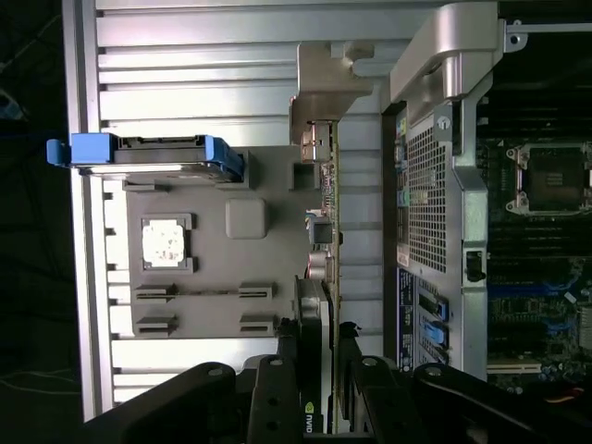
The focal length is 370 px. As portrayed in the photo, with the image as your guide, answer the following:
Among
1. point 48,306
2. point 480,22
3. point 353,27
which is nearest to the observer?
point 480,22

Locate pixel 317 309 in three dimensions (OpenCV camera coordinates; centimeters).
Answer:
(0.9, 3.1, 13.8)

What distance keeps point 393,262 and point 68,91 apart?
0.40 meters

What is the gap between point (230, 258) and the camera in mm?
400

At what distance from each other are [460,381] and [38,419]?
1.70 meters

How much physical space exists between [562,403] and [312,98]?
0.42m

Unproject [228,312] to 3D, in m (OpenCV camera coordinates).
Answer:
(-0.073, 0.094, 0.401)

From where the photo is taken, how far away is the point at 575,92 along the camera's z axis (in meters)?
0.37

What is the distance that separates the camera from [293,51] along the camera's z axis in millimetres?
392

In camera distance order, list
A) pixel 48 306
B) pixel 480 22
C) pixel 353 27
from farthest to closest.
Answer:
pixel 48 306, pixel 353 27, pixel 480 22

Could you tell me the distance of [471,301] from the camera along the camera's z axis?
0.23m

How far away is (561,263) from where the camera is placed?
1.254 feet

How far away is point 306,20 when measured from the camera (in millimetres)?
390

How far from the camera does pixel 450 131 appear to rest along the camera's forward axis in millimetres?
246

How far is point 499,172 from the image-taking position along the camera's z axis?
14.88 inches

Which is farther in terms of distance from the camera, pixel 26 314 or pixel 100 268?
pixel 26 314

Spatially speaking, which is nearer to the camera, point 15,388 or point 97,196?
point 97,196

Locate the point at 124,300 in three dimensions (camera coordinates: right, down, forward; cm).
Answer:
(-19.5, 8.4, 41.4)

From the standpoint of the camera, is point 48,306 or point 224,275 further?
point 48,306

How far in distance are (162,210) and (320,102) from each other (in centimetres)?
31.3

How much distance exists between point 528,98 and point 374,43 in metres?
0.17

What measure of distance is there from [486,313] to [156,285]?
1.035 feet

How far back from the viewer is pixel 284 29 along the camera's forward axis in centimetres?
39.1
